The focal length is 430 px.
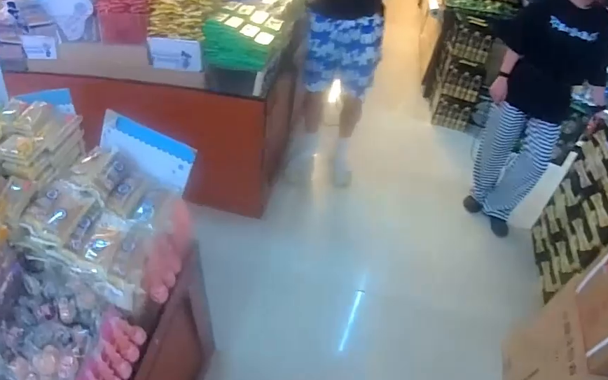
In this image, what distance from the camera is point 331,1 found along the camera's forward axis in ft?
6.104

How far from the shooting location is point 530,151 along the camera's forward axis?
79.51 inches

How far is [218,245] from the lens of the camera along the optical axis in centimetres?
217.3

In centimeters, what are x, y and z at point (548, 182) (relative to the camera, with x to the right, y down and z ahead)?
(201.6, -11.6, 315.5)

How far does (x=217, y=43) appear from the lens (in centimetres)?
158.4

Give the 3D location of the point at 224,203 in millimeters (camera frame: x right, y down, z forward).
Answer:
(-401, 67, 2156)

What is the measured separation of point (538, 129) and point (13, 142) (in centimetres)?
216.5

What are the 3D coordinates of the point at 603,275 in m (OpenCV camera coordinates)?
(0.944, 0.233, 1.090)

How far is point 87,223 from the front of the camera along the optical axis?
828mm

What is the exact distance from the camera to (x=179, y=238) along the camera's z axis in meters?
1.028

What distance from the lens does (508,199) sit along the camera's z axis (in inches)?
93.35

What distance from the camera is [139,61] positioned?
5.393 feet

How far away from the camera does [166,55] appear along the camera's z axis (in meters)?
1.584
